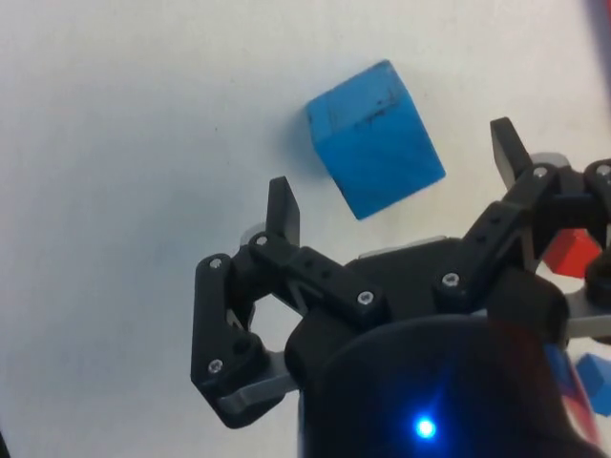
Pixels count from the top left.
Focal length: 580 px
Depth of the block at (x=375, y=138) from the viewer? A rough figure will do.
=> 25 cm
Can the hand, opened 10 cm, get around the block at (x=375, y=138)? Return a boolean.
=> true
